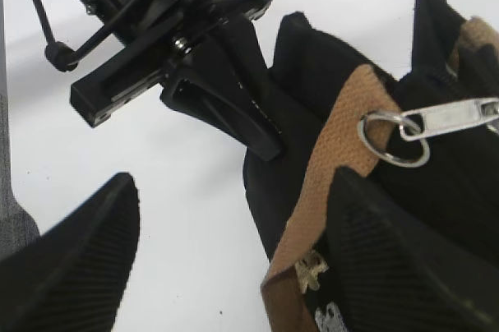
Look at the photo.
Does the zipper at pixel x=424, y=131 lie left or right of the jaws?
right

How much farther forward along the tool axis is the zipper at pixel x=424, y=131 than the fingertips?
about 1.6 cm

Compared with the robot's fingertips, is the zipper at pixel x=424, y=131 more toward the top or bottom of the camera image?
top

